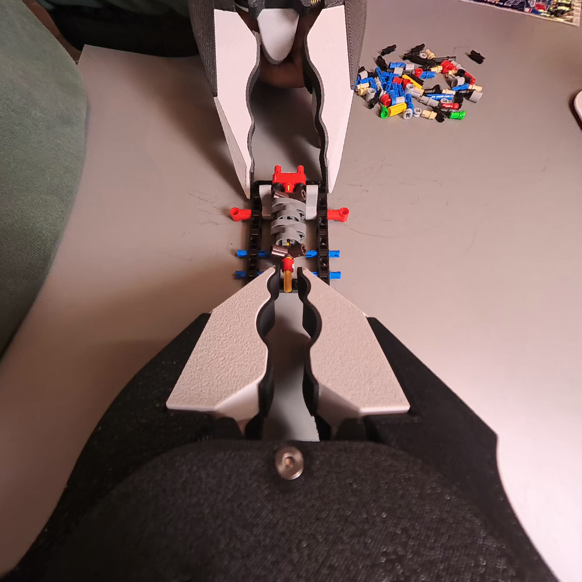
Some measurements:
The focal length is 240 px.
1. Can you tell how far the grey table at x=441, y=283 is from the camera?
17.2cm.
2. For the spot at x=144, y=170 and the spot at x=243, y=334, how much farther from the camera is the first?
11.9cm.
3. Could you check if the spot at x=523, y=413 is closer to the camera than 9cm? Write 1 for yes and 0 for no.
0
4. Is the spot at x=88, y=223 or the spot at x=281, y=100 the nearer one?
The spot at x=88, y=223.
5. Distance between the spot at x=243, y=334 and the grey table at x=441, y=283 please
15.1cm.
